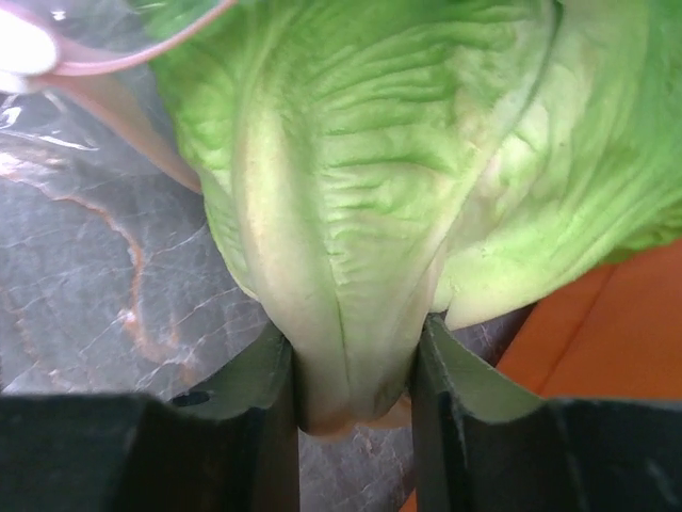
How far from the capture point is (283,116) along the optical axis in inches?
3.82

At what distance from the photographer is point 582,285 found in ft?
0.730

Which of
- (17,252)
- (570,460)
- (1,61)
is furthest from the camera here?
(17,252)

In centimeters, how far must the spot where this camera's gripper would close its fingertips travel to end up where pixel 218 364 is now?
8.3

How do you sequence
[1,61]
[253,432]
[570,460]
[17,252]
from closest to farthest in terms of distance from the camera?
[570,460] → [253,432] → [1,61] → [17,252]

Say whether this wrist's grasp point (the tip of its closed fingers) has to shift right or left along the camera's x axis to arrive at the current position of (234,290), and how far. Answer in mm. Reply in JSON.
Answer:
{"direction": "left", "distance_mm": 53}

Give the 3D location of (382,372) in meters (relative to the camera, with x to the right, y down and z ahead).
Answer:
(0.010, 0.028, 0.110)

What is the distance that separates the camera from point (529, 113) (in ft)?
0.347

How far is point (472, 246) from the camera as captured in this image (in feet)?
0.392

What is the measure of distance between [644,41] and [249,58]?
0.093 meters

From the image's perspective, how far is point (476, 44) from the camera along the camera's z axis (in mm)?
101

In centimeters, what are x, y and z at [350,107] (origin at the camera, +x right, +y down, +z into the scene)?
(0.2, -3.1, 9.7)

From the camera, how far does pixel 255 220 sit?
0.327 feet

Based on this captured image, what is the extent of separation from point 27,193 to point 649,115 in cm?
20.5

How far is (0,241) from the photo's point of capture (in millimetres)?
173

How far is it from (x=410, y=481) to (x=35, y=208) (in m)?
0.208

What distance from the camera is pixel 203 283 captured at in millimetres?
199

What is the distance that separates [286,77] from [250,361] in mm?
59

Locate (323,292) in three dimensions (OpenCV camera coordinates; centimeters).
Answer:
(-0.4, 0.8, 10.3)

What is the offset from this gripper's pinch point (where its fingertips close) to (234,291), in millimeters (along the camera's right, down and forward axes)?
(-53, -2, 55)

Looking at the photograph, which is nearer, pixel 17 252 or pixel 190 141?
pixel 190 141

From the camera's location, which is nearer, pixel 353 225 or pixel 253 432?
pixel 253 432

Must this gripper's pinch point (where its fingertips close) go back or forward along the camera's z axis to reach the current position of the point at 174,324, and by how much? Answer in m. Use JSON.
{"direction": "forward", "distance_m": 0.044}

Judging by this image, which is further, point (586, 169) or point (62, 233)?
point (62, 233)

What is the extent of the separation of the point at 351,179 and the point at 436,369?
43mm

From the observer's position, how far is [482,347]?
0.831 feet

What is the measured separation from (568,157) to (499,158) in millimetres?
19
